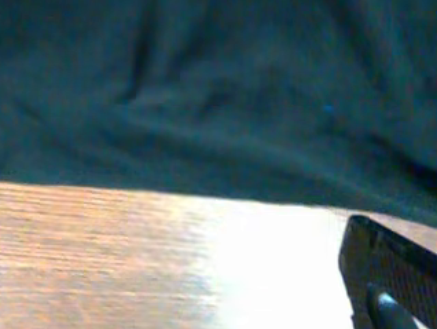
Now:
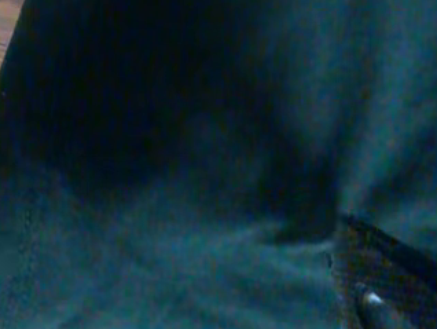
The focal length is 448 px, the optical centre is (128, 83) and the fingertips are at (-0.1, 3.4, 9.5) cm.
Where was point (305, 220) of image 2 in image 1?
[140, 84]
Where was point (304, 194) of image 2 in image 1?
[137, 66]
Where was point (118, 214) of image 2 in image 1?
[14, 79]
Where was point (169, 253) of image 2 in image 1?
[50, 110]
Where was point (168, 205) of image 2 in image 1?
[45, 73]
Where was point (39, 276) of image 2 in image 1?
out of view
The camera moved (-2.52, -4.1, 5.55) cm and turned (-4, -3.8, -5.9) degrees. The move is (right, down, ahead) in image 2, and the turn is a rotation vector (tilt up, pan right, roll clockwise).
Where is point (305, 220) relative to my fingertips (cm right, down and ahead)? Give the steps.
In image 1: (140, 84)
Lens distortion: small
With the camera's turn undone = (140, 84) rotated by (4, 3.8, 5.9) degrees = (171, 55)
Shift in y = 55 - 220 = -165 px
Pixels from centre = 55 - 83 = -28 px
Depth = (focal length * move down - pixels from centre * move ahead) / shift = (448 * (-4.1) - (-28) * 5.55) / (-165) = (-1836.8 - (-155.4)) / (-165) = -1681.4 / (-165) = 10.2 cm
Right of the camera = (x - centre x) * depth / focal length = (305 - 128) * 10.2 / 448 = 4.0 cm
Down from the camera = (y - centre y) * depth / focal length = (220 - 83) * 10.2 / 448 = 3.1 cm
Offset = (right, down, depth) - fingertips = (4.0, 3.1, 10.2) - (-0.1, 3.4, 9.5) = (4.1, -0.3, 0.7) cm
Would closing now pinch that exact spot? maybe
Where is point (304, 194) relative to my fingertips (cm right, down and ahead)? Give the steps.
In image 1: (137, 66)
Lens distortion: small
With the camera's turn undone = (137, 66) rotated by (4, 3.8, 5.9) degrees = (170, 37)
Shift in y = 37 - 194 = -157 px
Pixels from centre = 37 - 83 = -46 px
Depth = (focal length * move down - pixels from centre * move ahead) / shift = (448 * (-4.1) - (-46) * 5.55) / (-157) = (-1836.8 - (-255.3)) / (-157) = -1581.5 / (-157) = 10.1 cm
Right of the camera = (x - centre x) * depth / focal length = (304 - 128) * 10.1 / 448 = 4.0 cm
Down from the camera = (y - centre y) * depth / focal length = (194 - 83) * 10.1 / 448 = 2.5 cm
Offset = (right, down, depth) - fingertips = (4.0, 2.5, 10.1) - (-0.1, 3.4, 9.5) = (4.1, -0.9, 0.6) cm
Would closing now pinch that exact spot? maybe
